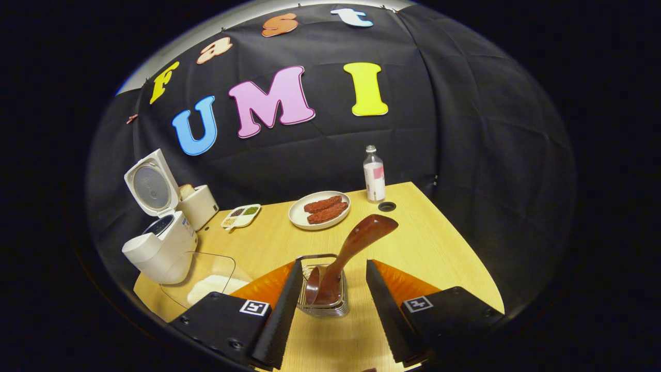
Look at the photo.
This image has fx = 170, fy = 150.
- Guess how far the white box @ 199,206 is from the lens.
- 55.7 centimeters.
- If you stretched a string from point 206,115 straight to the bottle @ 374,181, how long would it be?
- 83.9 centimeters.
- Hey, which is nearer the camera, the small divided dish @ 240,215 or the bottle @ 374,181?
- The bottle.
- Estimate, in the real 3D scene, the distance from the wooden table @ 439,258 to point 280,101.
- 78.0 centimeters.
